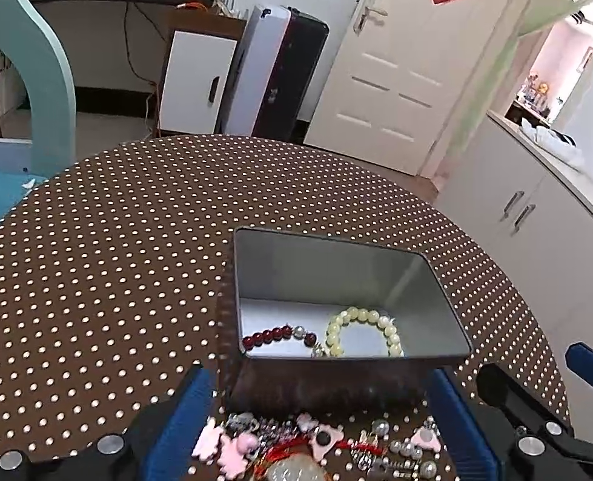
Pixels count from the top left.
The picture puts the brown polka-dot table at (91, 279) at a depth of 10 in.
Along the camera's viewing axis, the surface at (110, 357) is 8 in out.
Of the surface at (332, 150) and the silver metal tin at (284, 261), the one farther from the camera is the surface at (332, 150).
